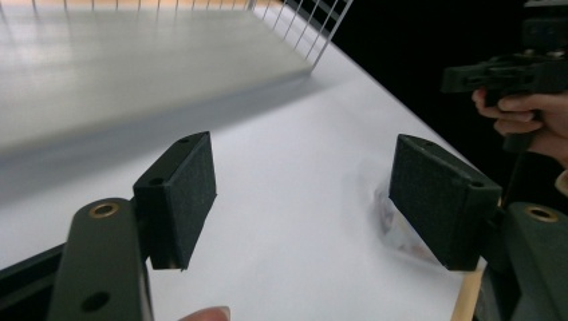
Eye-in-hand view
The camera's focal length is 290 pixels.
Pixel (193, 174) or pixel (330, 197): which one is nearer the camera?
From the camera's viewpoint, the closer of pixel (193, 174) and pixel (330, 197) is pixel (193, 174).
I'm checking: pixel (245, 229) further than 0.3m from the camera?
No
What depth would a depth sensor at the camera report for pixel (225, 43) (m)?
The camera is separated from pixel (225, 43) by 0.379m.
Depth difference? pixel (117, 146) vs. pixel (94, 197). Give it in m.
The camera's distance to pixel (117, 146) is greater than its distance to pixel (94, 197) by 0.033m.
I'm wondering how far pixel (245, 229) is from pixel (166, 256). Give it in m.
The direct distance between pixel (166, 256) and pixel (245, 229) works out to 0.164m.
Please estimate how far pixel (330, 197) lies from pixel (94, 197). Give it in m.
The 3D distance between pixel (330, 197) and pixel (94, 197) comes to 0.206m.
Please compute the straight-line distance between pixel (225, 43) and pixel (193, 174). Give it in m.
As the crow flies, pixel (225, 43) to pixel (193, 174) is 0.334m.
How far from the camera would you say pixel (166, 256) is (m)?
The camera sees pixel (166, 256) at a depth of 0.077m.
